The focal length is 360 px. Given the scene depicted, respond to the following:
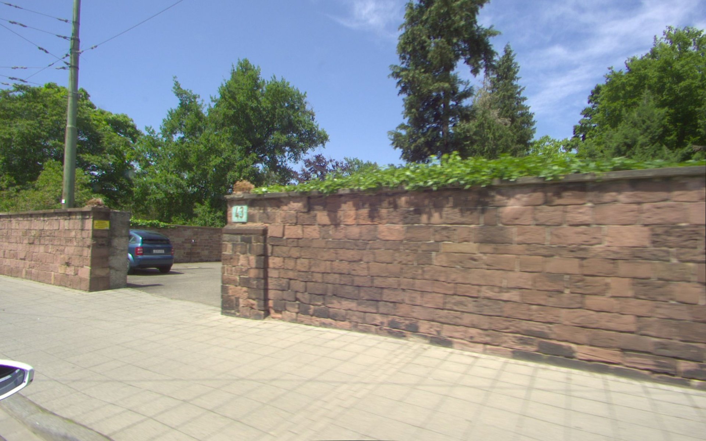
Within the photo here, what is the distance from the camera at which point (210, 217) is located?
94.9 feet

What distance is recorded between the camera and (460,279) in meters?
4.39

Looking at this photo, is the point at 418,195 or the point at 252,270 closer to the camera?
the point at 418,195

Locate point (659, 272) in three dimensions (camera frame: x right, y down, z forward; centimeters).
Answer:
(293, 42, 346)

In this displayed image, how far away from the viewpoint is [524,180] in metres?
4.04

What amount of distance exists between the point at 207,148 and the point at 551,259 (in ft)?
93.4

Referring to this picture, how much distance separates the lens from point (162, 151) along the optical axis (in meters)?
33.3

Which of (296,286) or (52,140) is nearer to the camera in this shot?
(296,286)

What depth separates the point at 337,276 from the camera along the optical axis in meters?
5.37

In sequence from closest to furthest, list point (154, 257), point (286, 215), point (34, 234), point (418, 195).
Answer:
point (418, 195) < point (286, 215) < point (34, 234) < point (154, 257)

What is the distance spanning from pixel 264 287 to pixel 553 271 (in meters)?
4.20

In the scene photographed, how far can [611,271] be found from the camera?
144 inches

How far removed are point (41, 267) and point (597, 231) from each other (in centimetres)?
1294

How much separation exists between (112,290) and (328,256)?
21.3 ft

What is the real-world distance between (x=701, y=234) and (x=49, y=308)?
971cm

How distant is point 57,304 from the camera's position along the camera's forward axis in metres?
7.23

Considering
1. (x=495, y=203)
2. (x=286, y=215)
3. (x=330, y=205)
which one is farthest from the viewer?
(x=286, y=215)

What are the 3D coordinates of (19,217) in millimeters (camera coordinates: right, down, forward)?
(-10352, -302, 11195)

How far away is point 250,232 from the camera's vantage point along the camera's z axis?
240 inches

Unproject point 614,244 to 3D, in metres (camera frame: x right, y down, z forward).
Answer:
(2.63, 0.17, 3.63)

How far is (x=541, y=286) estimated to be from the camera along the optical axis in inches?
156

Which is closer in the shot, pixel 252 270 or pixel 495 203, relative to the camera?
pixel 495 203

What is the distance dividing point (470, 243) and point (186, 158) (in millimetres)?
30498
